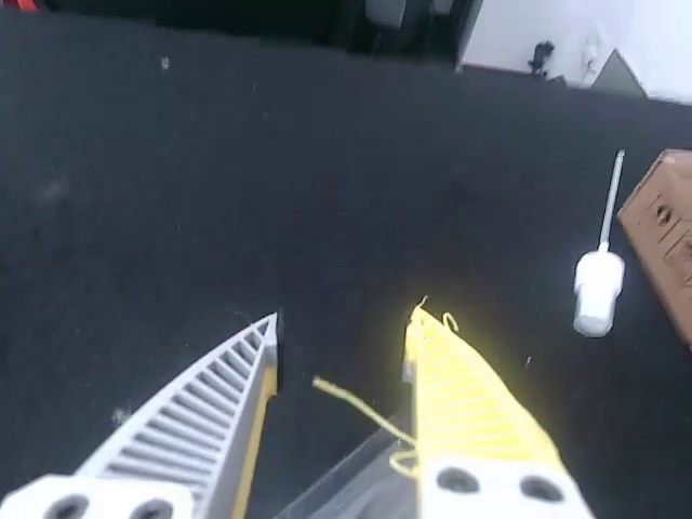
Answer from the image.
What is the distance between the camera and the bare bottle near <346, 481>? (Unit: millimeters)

203 millimetres

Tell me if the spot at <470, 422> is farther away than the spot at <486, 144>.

no

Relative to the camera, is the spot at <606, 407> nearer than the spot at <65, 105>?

yes

